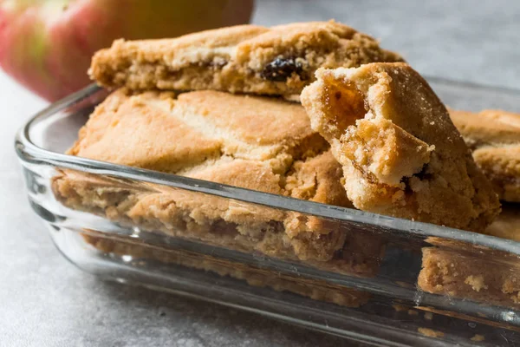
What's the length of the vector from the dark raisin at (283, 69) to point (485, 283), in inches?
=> Just about 3.1 in.
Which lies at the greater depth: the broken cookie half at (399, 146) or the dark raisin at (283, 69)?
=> My answer is the dark raisin.
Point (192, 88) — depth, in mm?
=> Around 276 mm.
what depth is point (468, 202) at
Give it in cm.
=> About 24.1 cm from the camera.
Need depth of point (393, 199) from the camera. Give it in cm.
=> About 22.7 cm from the camera.
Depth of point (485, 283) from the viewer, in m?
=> Looks like 0.226 m.
